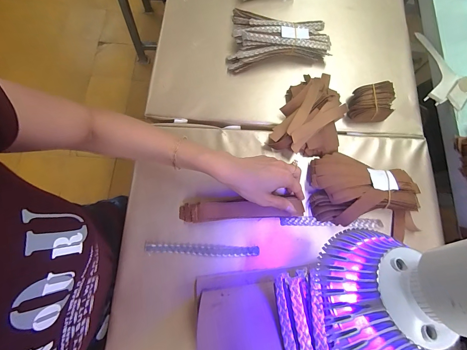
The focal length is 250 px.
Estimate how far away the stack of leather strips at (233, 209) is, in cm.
39.5
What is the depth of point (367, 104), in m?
0.434
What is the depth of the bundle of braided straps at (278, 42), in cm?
49.0
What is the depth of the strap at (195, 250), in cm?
38.7
